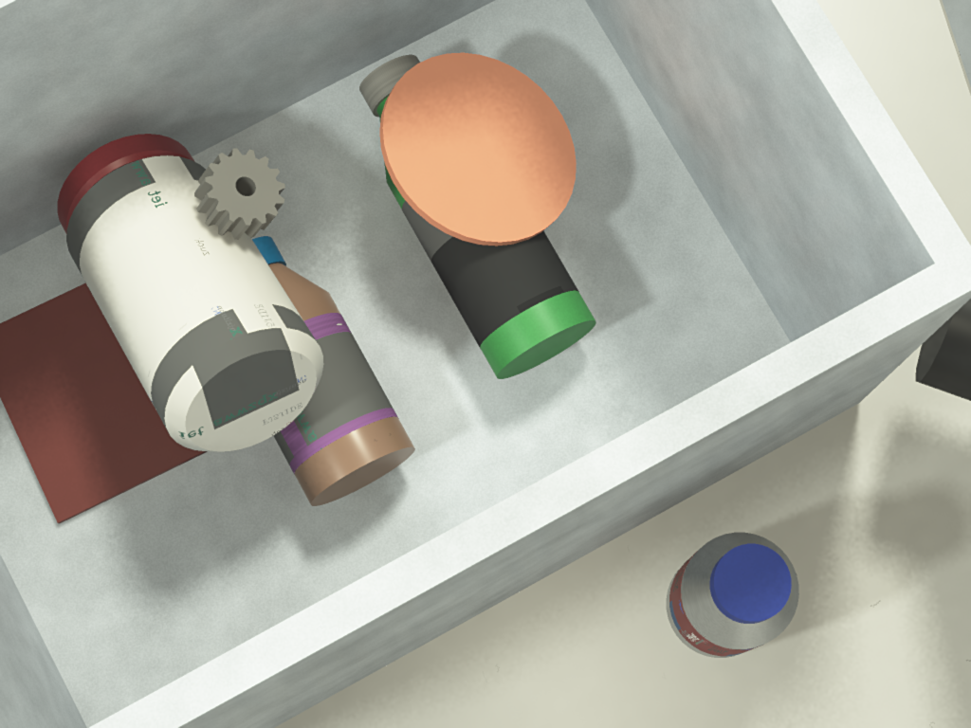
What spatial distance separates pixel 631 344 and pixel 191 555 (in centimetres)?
21.7

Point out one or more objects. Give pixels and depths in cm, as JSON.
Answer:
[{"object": "bottle", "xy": [732, 595], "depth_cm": 72.2}, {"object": "jar", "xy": [187, 298], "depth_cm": 72.7}]

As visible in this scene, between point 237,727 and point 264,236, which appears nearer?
point 237,727

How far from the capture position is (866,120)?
0.639 meters

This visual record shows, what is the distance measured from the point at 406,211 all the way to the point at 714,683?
0.246 metres

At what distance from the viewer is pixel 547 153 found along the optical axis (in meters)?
0.822

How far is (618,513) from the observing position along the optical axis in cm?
71.6

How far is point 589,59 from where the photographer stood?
34.36 inches

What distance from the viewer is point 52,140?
30.21 inches

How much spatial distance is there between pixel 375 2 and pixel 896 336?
0.957 feet

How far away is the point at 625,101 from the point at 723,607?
0.858 ft

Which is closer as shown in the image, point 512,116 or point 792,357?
point 792,357

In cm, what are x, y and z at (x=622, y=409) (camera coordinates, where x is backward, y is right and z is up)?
(-83.8, 6.1, -2.0)

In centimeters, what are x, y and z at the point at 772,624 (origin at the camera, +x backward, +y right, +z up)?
(-74.0, 11.3, -10.3)

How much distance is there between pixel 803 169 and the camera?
0.707 m

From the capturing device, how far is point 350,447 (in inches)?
30.80

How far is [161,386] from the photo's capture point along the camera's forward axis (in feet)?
2.373

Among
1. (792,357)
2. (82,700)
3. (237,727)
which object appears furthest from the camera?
(82,700)
